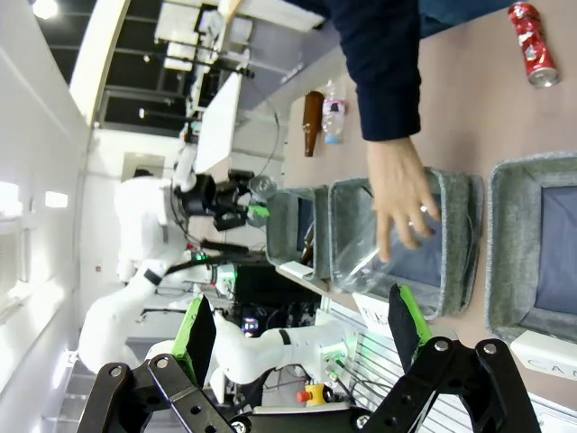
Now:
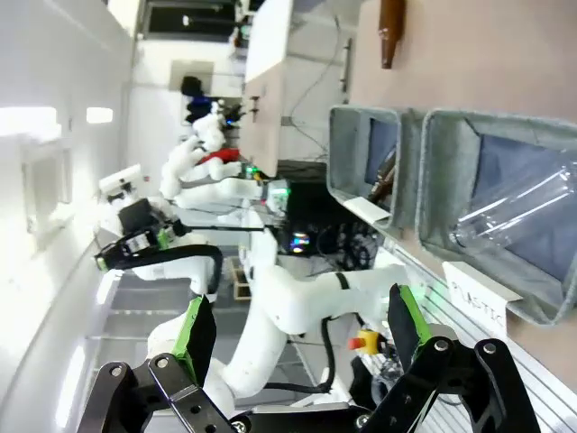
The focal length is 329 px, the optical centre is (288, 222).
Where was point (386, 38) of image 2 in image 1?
[308, 131]
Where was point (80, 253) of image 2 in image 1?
[38, 332]
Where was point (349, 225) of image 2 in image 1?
[296, 307]
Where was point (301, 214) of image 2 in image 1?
[248, 294]
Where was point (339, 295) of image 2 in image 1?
[282, 349]
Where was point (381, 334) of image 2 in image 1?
[326, 384]
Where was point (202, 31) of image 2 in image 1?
[155, 125]
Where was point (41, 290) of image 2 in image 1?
out of view
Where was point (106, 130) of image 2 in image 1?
[62, 215]
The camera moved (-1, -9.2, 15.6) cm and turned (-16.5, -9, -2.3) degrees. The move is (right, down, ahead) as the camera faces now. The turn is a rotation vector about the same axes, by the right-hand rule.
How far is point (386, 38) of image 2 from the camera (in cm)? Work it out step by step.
Match in image 1: (308, 131)
Lens distortion: too large to triangulate
Depth ≈ 63.2 cm
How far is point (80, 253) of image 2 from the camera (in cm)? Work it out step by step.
Match in image 1: (38, 332)
Lens distortion: too large to triangulate
Depth ≈ 300.5 cm
